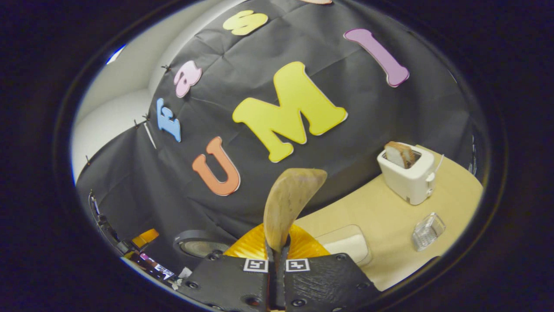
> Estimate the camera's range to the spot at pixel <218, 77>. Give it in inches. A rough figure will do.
~20 in
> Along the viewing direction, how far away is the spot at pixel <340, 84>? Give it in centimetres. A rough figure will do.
~40 cm
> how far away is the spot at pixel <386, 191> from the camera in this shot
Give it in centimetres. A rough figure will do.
~45 cm
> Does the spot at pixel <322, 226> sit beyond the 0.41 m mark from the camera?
yes
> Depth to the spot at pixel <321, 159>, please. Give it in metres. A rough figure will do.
~0.54 m
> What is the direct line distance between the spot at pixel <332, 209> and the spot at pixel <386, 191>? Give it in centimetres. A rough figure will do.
~28 cm
